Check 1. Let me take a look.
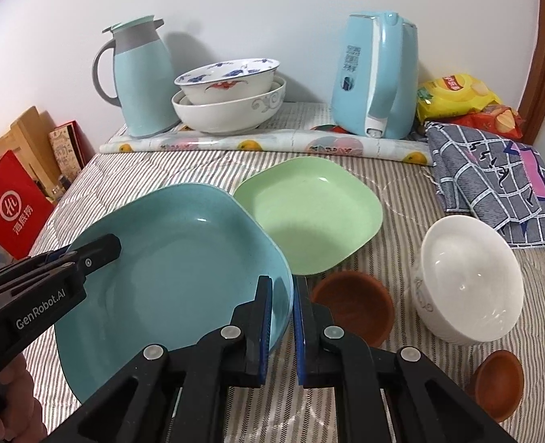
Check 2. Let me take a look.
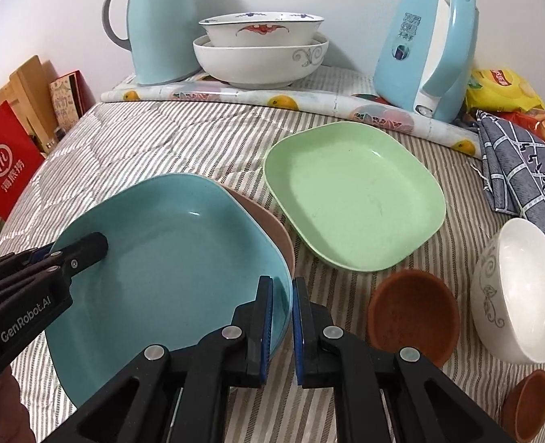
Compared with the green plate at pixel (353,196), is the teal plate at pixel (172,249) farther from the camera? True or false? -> False.
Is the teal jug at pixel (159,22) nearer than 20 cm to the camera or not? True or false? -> False.
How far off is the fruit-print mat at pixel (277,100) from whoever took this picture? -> 27.7 cm.
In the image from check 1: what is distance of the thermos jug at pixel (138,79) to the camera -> 34.5 cm.
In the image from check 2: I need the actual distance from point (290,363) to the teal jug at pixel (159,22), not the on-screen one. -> 45.1 cm.
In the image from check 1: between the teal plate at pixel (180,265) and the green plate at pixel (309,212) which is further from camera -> The green plate.
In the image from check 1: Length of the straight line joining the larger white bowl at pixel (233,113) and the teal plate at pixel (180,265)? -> 24.4 cm.
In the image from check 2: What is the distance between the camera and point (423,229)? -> 17.8 cm.
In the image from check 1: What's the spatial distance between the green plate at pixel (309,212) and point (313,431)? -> 22.5 cm.
